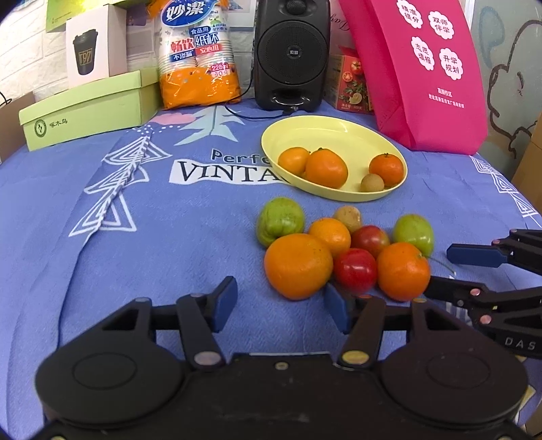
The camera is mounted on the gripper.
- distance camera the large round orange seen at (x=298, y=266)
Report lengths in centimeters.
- Its depth is about 14.7 cm.
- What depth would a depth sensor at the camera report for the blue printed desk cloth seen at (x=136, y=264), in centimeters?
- It's 16.2 cm away.
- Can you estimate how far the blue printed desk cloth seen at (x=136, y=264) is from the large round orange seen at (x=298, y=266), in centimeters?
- roughly 11.7 cm
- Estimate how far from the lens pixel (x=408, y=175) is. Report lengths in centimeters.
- 30.2 cm or so.
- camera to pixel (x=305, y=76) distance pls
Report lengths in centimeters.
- Maybe 37.7 cm.
